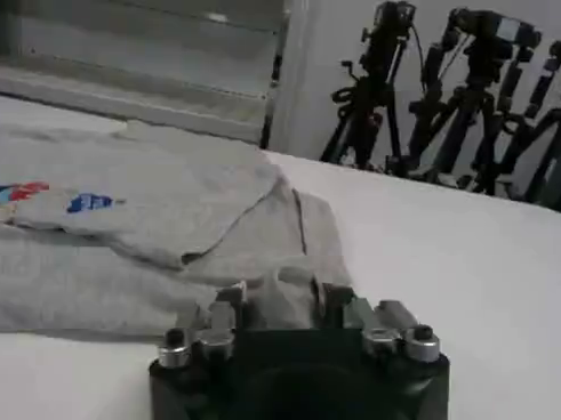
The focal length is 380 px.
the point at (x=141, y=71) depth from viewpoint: 127cm.
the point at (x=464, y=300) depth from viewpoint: 29cm.
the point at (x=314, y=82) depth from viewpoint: 132cm.
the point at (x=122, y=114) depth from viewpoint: 94cm.
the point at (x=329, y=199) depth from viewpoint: 42cm.
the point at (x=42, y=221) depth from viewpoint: 27cm.
